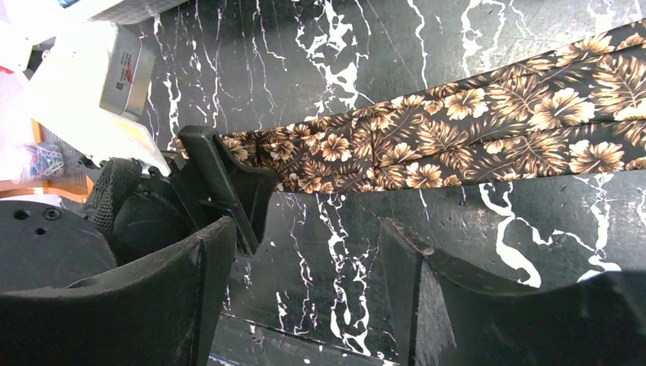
fingertip plane to the fabric at (542, 118) (centimeters): 7.1
the fabric at (542, 118) offset left or right (centimeters; use signs: + is right): 13.8
